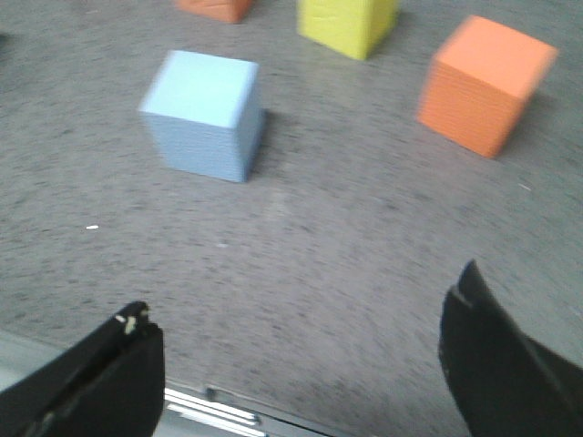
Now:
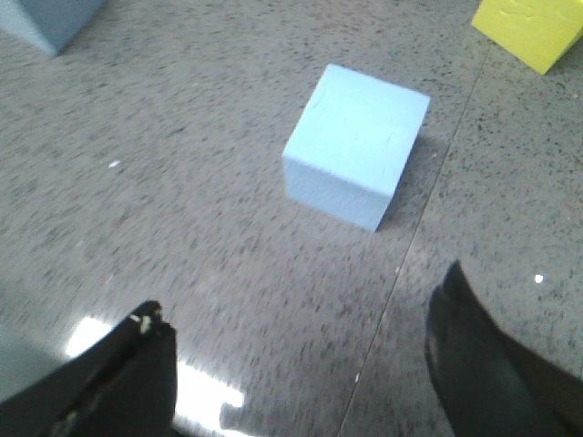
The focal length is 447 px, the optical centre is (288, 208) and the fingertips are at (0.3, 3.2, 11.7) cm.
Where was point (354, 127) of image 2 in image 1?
[200, 87]
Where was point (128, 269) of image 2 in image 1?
[27, 238]
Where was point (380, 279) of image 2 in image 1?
[251, 216]
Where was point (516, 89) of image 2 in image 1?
[342, 73]
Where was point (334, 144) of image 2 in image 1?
[185, 100]
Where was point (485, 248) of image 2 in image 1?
[332, 182]
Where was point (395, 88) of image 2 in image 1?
[231, 61]
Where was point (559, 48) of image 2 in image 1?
[363, 35]
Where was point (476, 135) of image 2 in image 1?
[316, 106]
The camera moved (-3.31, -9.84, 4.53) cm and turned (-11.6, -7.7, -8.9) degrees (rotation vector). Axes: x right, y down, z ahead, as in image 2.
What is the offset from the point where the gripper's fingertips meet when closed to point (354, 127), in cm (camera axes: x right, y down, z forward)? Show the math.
In image 1: (200, 87)
Lens distortion: small
With the camera's turn undone = (200, 87) rotated by (11.6, 7.7, 8.9) degrees = (285, -23)
Parallax in y = -23 - 127 = -150 px
Pixels from centre = -23 - 208 = -231 px
Depth = (focal length * move down - pixels from centre * move ahead) / parallax = (447 * (-9.84) - (-231) * 4.53) / (-150) = (-4398.48 - (-1046.43)) / (-150) = -3352.05 / (-150) = 22.3 cm
Right of the camera = (x - centre x) * depth / focal length = (354 - 288) * 22.3 / 447 = 3.3 cm
Down from the camera = (y - centre y) * depth / focal length = (127 - 208) * 22.3 / 447 = -4.0 cm
Offset = (right, down, depth) - fingertips = (3.3, -4.0, 22.3) - (0.3, 3.2, 11.7) = (3.0, -7.2, 10.6) cm
Would closing now pinch that exact spot? no
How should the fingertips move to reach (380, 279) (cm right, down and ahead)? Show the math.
In image 1: (251, 216)
Lens distortion: small
With the camera's turn undone = (251, 216) rotated by (11.6, 7.7, 8.9) degrees = (317, 124)
Parallax in y = 124 - 279 = -155 px
Pixels from centre = 124 - 208 = -84 px
Depth = (focal length * move down - pixels from centre * move ahead) / parallax = (447 * (-9.84) - (-84) * 4.53) / (-155) = (-4398.48 - (-380.52)) / (-155) = -4017.96 / (-155) = 25.9 cm
Right of the camera = (x - centre x) * depth / focal length = (380 - 288) * 25.9 / 447 = 5.3 cm
Down from the camera = (y - centre y) * depth / focal length = (279 - 208) * 25.9 / 447 = 4.1 cm
Offset = (right, down, depth) - fingertips = (5.3, 4.1, 25.9) - (0.3, 3.2, 11.7) = (5.0, 0.9, 14.2) cm
Would closing now pinch that exact spot? no
